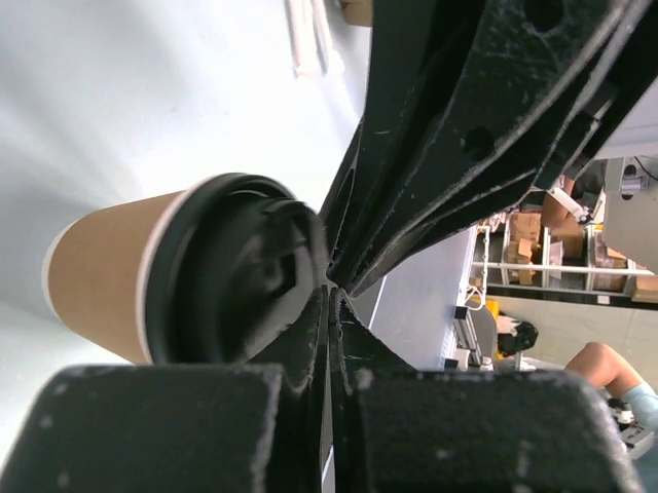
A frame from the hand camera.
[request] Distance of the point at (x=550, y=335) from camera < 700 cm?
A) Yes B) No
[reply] A
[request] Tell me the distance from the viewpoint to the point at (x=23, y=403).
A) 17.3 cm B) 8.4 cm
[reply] A
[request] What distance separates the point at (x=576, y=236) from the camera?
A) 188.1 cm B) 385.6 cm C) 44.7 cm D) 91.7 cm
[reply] B
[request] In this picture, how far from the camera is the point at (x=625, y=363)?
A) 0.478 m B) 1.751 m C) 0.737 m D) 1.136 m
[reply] D
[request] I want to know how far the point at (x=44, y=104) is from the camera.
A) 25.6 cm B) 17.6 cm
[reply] B
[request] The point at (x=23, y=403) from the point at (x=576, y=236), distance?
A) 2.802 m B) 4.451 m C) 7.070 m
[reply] B
